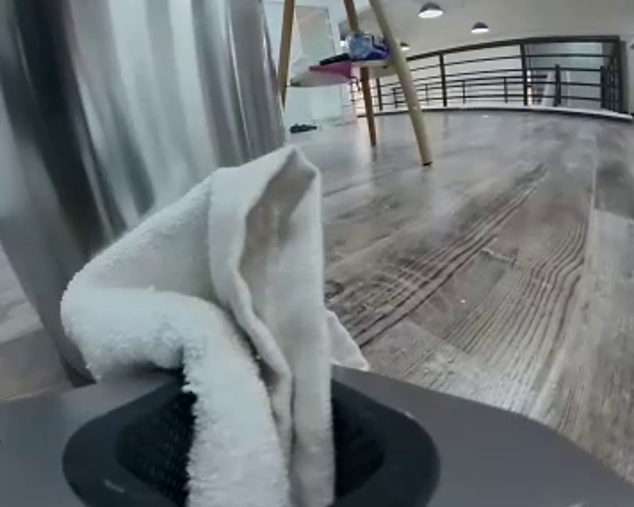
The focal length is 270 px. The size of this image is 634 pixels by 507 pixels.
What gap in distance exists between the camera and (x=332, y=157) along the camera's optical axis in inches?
36.96

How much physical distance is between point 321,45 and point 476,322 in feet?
20.38

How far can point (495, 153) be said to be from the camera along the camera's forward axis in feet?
2.43

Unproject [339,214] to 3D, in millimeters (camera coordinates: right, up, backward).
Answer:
(35, 60, -420)

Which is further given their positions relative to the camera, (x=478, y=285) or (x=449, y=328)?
(x=478, y=285)

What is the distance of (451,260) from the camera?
270mm

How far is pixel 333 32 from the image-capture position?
4500 mm

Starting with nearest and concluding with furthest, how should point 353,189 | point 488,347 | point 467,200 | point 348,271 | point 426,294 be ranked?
point 488,347 → point 426,294 → point 348,271 → point 467,200 → point 353,189

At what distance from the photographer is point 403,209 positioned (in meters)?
0.41

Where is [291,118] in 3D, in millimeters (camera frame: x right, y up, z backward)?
(-402, 2503, -4598)

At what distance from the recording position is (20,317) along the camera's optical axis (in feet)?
0.69

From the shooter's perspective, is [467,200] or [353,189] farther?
[353,189]

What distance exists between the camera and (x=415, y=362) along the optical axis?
0.17 meters

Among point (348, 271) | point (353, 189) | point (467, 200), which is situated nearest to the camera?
point (348, 271)

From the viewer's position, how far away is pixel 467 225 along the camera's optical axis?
0.34m

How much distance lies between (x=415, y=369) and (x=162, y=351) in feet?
0.48

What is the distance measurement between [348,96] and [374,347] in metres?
6.07

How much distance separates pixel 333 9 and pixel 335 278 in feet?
20.90

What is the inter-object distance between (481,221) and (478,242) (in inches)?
2.69

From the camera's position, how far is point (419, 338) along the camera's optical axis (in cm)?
18.7

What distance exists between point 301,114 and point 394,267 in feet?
17.03

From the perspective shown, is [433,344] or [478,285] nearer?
[433,344]

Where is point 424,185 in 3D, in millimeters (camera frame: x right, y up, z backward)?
(212, 127, -512)
